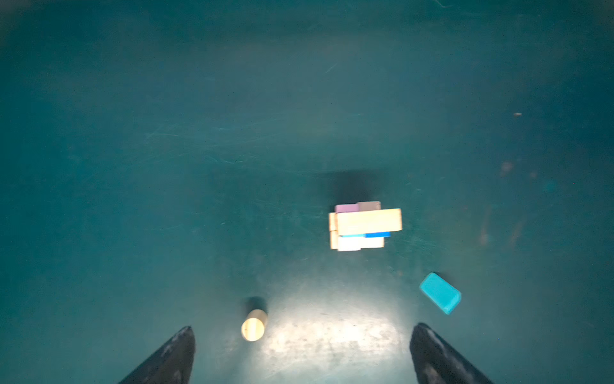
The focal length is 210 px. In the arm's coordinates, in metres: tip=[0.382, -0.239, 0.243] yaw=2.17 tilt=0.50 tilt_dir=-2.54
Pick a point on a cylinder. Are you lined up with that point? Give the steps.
Cylinder: at (253, 325)
Where the gripper would land: (301, 251)
Offset right in the image ≈ -0.065 m
Offset up in the image ≈ -0.089 m
Image right, in the arm's axes = (cos(yaw), sin(yaw)) = (cos(2.17), sin(2.17)) = (-0.564, 0.826)
Image up, in the arm's axes = (-sin(yaw), cos(yaw)) = (-0.826, -0.564)
Move = offset right × image right + offset up × image up = -0.065 × (-0.564, 0.826) + (-0.089) × (-0.826, -0.564) = (0.110, -0.003) m
New position = tip + move = (0.382, -0.239) + (0.110, -0.003) = (0.492, -0.242) m
Distance to move = √(0.110² + (-0.003)²) = 0.110 m
Lined up (within 0.02 m)? 0.110 ≥ 0.02, so no
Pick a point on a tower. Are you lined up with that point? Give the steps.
Tower: at (365, 226)
Where the gripper would land: (301, 251)
Offset right in the image ≈ 0.076 m
Offset up in the image ≈ 0.038 m
Image right, in the arm's axes = (cos(yaw), sin(yaw)) = (cos(2.17), sin(2.17)) = (-0.564, 0.826)
Image up, in the arm's axes = (-sin(yaw), cos(yaw)) = (-0.826, -0.564)
Move = offset right × image right + offset up × image up = 0.076 × (-0.564, 0.826) + 0.038 × (-0.826, -0.564) = (-0.074, 0.041) m
New position = tip + move = (0.382, -0.239) + (-0.074, 0.041) = (0.308, -0.198) m
Distance to move = √((-0.074)² + 0.041²) = 0.085 m
Lined up (within 0.02 m)? 0.085 ≥ 0.02, so no
